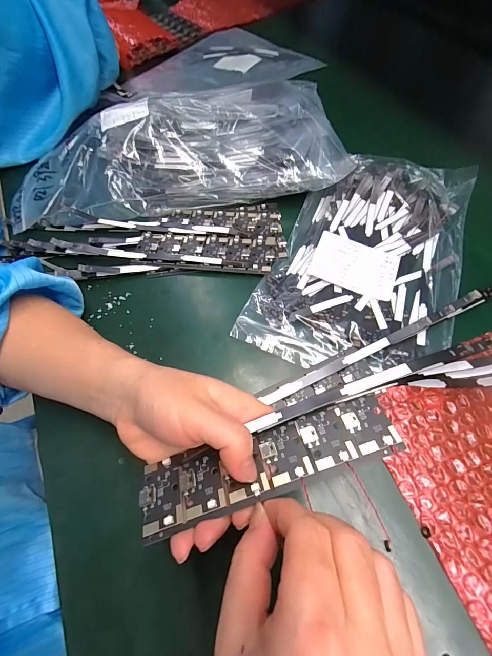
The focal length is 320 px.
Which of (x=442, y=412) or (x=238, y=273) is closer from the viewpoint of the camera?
(x=442, y=412)

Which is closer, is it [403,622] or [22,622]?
[403,622]

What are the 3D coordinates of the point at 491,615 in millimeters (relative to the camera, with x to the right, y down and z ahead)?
(127, 149, 163)

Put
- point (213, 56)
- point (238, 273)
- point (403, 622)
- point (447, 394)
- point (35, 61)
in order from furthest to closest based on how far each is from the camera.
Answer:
point (213, 56)
point (35, 61)
point (238, 273)
point (447, 394)
point (403, 622)

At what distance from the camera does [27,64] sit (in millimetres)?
346

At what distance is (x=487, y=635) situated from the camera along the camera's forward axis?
0.161m

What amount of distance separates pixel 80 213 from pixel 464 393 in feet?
1.217

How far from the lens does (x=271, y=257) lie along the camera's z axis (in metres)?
0.290

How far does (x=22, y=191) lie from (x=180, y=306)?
221 millimetres

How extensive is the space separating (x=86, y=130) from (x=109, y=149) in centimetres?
4.2

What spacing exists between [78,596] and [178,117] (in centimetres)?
39.9

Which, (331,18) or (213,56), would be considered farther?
(331,18)

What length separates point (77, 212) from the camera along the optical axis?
322mm

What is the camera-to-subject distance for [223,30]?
1.810ft

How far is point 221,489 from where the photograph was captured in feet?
0.513

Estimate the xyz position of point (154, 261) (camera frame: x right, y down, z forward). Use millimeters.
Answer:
(-87, -63, 297)

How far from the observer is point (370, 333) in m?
0.244

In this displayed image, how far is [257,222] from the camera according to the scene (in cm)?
31.3

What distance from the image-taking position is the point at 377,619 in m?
0.096

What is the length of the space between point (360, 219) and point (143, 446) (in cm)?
26.8

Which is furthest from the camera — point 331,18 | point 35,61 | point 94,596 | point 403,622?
point 331,18

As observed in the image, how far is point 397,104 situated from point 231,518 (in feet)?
2.130

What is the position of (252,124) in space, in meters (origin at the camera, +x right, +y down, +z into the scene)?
(0.007, -0.206, 0.320)
